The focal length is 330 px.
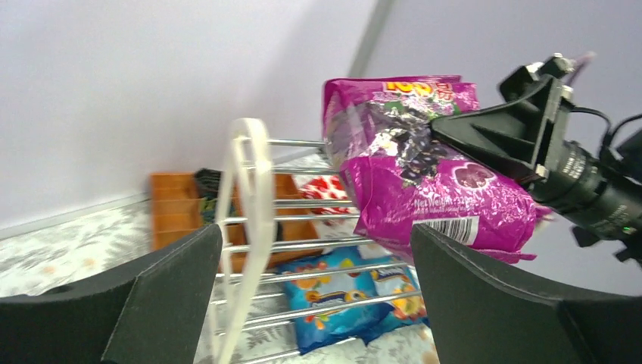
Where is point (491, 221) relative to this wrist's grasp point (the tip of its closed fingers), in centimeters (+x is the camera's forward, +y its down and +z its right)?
(6.6, 0.5, 11.4)

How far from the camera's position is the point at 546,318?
60 mm

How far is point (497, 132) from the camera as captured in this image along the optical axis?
0.828ft

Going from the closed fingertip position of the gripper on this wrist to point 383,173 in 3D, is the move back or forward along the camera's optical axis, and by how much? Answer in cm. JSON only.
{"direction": "forward", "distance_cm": 6.7}

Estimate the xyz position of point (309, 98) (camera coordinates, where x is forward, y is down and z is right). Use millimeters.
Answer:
(937, -251, -39)

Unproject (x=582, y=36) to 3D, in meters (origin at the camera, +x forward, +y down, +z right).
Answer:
(0.604, -0.280, 0.488)

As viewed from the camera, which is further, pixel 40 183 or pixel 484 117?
pixel 40 183

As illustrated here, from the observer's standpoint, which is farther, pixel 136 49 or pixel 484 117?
pixel 136 49

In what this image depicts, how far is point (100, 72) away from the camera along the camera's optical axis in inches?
20.97

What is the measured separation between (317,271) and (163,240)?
307 millimetres

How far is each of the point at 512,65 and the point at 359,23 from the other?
1.292 ft

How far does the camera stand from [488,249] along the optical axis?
0.22 meters

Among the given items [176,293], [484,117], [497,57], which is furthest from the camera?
[497,57]

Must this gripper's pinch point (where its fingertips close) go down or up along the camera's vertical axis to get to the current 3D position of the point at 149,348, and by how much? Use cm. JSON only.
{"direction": "down", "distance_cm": 2.4}

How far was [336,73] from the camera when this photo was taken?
93.9 cm

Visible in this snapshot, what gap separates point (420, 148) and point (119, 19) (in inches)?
20.68

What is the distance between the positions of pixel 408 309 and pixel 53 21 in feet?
2.52

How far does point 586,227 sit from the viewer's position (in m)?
0.29

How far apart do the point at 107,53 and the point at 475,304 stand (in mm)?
634

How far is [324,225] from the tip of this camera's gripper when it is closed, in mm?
712

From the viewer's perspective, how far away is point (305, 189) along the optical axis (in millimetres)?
889

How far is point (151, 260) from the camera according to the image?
0.317ft

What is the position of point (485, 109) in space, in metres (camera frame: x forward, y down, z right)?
(0.259, -0.061, 0.131)

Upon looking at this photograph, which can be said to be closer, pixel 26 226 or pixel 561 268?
pixel 26 226

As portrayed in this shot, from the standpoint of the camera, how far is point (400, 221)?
8.17 inches

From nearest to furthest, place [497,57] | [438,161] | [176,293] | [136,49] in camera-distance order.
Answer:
[176,293] < [438,161] < [136,49] < [497,57]
